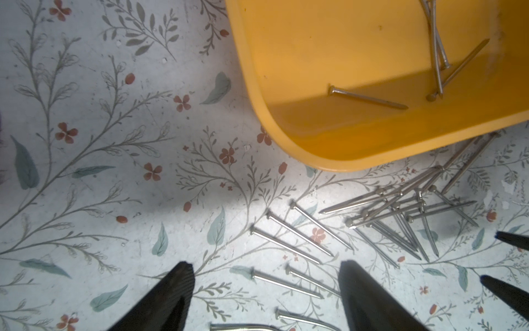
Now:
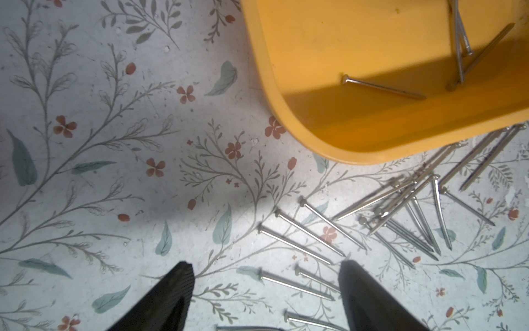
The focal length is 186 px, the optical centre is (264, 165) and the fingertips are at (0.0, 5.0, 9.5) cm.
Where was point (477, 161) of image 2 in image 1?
[456, 166]
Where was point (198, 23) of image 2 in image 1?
[194, 37]
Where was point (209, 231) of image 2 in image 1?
[203, 232]
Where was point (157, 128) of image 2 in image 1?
[155, 135]
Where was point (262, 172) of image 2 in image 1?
[254, 176]
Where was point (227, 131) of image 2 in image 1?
[221, 138]
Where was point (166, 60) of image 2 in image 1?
[164, 71]
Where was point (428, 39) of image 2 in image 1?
[409, 53]
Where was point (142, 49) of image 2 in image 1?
[141, 61]
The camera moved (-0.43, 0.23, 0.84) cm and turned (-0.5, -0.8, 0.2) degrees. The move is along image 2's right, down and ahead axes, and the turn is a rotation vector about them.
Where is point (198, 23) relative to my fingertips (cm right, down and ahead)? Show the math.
Same point in image 1: (194, 37)
Lens distortion: small, but non-square pixels can throw off triangulation
Depth by eye ≈ 12.6 cm
Right of the camera ≈ -4.5 cm
Down from the camera ≈ -9.0 cm
From the fingertips = (right, down, depth) − fingertips = (-4.5, -9.0, 12.6) − (0.0, 5.0, 9.5) = (-4.5, -14.0, 3.1) cm
Between the fingers? no
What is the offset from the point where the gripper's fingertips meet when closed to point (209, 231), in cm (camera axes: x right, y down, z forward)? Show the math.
Same point in image 1: (203, 232)
Lens distortion: small
Corrected for the turn = (203, 232) rotated by (0.5, 0.8, -0.2) degrees = (206, 230)
Disparity in x = 206 − 209 = -3 px, too small to triangulate
Depth by eye ≈ 14.5 cm
Right of the camera ≈ -4.3 cm
Down from the camera ≈ 4.9 cm
From the fingertips = (right, down, depth) − fingertips = (-4.3, 4.9, 14.5) − (0.0, 5.0, 9.5) = (-4.3, -0.1, 5.0) cm
Between the fingers? no
